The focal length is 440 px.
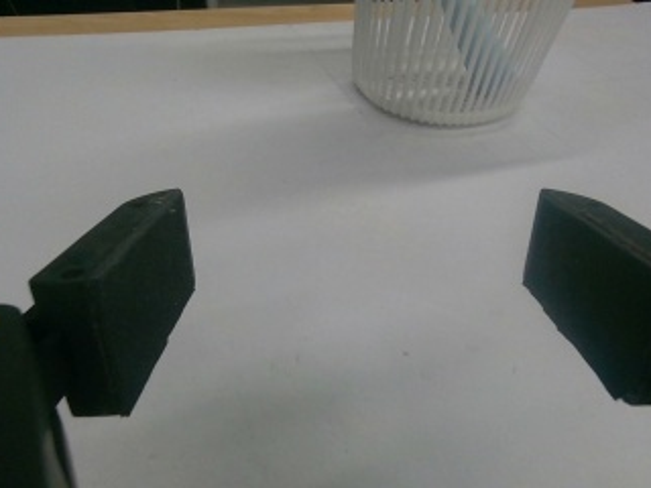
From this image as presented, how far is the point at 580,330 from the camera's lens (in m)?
0.086

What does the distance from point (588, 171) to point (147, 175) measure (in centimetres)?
26.1

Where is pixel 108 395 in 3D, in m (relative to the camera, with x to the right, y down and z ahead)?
(-0.035, 0.025, 0.073)

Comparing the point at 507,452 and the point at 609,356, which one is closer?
the point at 609,356

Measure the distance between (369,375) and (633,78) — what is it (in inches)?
15.56

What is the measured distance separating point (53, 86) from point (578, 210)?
0.307 metres

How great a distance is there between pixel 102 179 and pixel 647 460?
258 millimetres

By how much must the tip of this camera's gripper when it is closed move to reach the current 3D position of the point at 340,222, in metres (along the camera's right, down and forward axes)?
(-0.001, -0.006, 0.111)

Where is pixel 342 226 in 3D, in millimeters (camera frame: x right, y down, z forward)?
(9, -8, 216)

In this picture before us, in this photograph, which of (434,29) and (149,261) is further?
(434,29)

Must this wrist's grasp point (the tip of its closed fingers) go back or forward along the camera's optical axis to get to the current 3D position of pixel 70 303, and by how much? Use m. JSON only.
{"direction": "back", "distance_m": 0.040}

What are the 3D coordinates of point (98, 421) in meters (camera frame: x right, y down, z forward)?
(-0.072, 0.056, 0.141)

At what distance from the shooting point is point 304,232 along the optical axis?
211 mm

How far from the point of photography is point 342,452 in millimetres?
143

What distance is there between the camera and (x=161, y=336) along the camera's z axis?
8.8cm

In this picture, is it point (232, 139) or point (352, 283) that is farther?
point (232, 139)

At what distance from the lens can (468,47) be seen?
24.8cm

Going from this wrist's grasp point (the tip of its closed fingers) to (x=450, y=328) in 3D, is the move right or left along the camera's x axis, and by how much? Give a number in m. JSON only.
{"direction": "right", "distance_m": 0.043}

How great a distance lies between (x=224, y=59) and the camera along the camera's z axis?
1.077 ft

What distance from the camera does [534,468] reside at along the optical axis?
0.144 meters

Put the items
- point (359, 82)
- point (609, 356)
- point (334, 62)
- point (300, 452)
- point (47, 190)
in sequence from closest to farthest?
point (609, 356), point (300, 452), point (47, 190), point (359, 82), point (334, 62)

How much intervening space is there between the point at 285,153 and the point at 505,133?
152mm

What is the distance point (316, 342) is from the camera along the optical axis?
170 mm

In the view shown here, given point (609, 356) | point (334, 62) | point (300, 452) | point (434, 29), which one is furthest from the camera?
point (334, 62)

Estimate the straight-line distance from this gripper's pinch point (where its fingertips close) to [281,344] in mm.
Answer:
78

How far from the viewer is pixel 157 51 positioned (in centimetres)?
32.8

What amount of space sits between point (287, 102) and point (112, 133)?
108 millimetres
